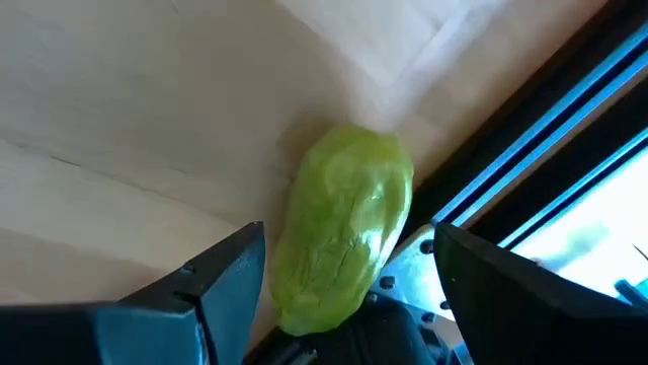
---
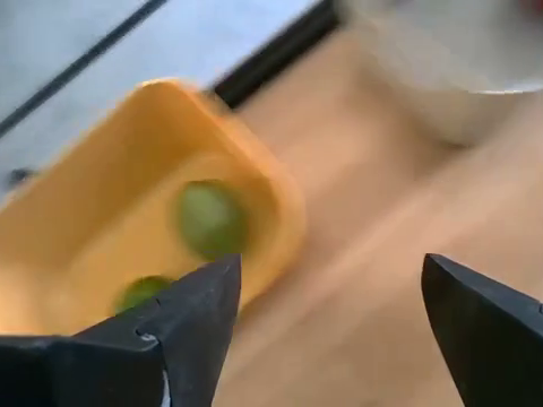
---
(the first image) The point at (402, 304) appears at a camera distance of 19 centimeters.
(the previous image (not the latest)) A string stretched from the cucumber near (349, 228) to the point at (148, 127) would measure 8 centimeters.
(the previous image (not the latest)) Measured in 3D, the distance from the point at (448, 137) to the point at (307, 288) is 9 centimeters.
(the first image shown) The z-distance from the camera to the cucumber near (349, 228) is 11 centimeters.
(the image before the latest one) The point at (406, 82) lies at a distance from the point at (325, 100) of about 3 centimeters.
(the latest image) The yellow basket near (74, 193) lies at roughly 28 centimeters from the camera.
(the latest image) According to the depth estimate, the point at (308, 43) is 32 centimeters from the camera.
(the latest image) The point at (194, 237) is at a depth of 27 centimeters.
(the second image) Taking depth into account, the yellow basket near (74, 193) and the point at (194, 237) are 10 centimeters apart.
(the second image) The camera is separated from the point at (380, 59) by 26 centimeters.
